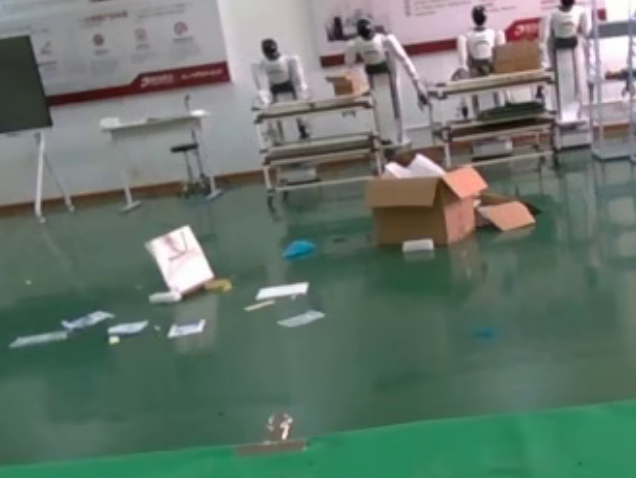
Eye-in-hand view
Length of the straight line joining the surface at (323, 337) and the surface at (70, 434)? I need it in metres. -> 1.09
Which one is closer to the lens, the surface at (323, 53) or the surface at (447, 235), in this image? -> surface at (447, 235)
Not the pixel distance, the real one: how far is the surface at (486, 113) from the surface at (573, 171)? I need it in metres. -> 1.00
